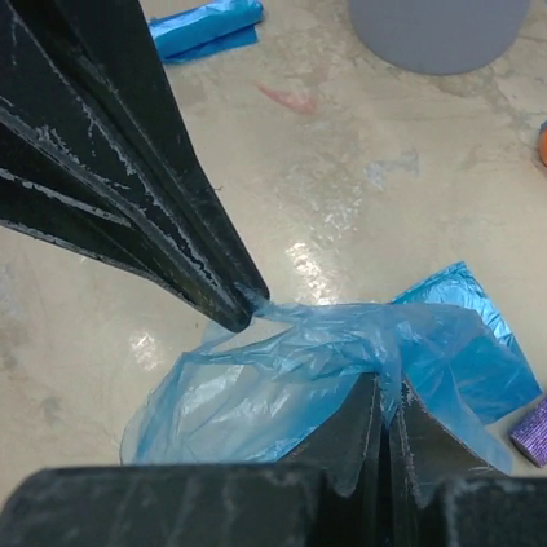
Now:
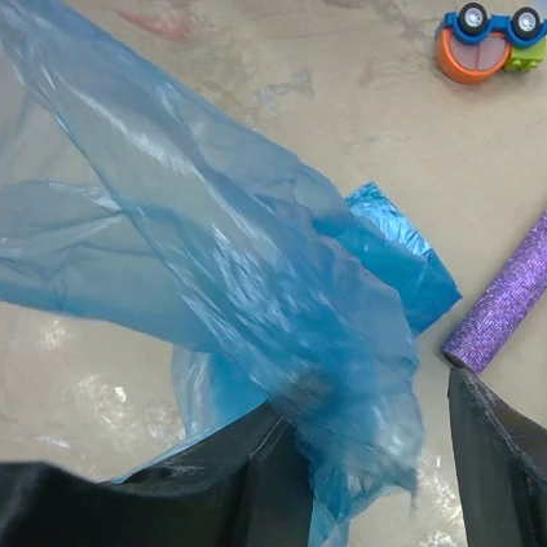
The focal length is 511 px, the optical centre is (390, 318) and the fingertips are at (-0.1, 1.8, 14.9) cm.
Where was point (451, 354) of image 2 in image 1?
[518, 442]
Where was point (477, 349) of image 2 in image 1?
[545, 442]
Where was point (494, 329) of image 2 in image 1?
out of view
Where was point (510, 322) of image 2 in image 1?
out of view
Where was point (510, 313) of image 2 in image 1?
out of view
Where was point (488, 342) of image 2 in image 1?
out of view
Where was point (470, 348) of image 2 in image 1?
[537, 439]
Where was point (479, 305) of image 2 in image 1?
out of view
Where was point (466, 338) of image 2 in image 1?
[535, 428]
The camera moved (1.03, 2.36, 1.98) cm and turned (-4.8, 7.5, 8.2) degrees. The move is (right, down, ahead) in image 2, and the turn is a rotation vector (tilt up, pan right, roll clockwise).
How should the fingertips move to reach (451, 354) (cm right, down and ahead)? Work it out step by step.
Match in image 1: (518, 442)
Lens distortion: small
Without the rotation = (518, 442) rotated by (4.8, -7.5, -8.2) degrees = (460, 381)
Disparity in y = 381 - 354 = 27 px
Pixels from centre = 381 - 318 = 63 px
Depth = (focal length * move down - pixels from centre * move ahead) / disparity = (511 * 2.36 - 63 * 1.98) / 27 = (1205.96 - 124.74) / 27 = 1081.22 / 27 = 40.0 cm
Right of the camera = (x - centre x) * depth / focal length = (451 - 390) * 40.0 / 511 = 4.8 cm
Down from the camera = (y - centre y) * depth / focal length = (354 - 318) * 40.0 / 511 = 2.8 cm
Offset = (right, down, depth) - fingertips = (4.8, 2.8, 40.0) - (-0.1, 1.8, 14.9) = (4.9, 1.0, 25.1) cm
Between the fingers? no
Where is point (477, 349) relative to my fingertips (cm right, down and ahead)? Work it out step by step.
Match in image 1: (545, 442)
Lens distortion: small
Without the rotation = (545, 442) rotated by (4.8, -7.5, -8.2) degrees = (485, 377)
Disparity in y = 377 - 349 = 28 px
Pixels from centre = 377 - 318 = 59 px
Depth = (focal length * move down - pixels from centre * move ahead) / disparity = (511 * 2.36 - 59 * 1.98) / 28 = (1205.96 - 116.82) / 28 = 1089.14 / 28 = 38.9 cm
Right of the camera = (x - centre x) * depth / focal length = (477 - 390) * 38.9 / 511 = 6.6 cm
Down from the camera = (y - centre y) * depth / focal length = (349 - 318) * 38.9 / 511 = 2.4 cm
Offset = (right, down, depth) - fingertips = (6.6, 2.4, 38.9) - (-0.1, 1.8, 14.9) = (6.7, 0.6, 24.0) cm
Between the fingers? no
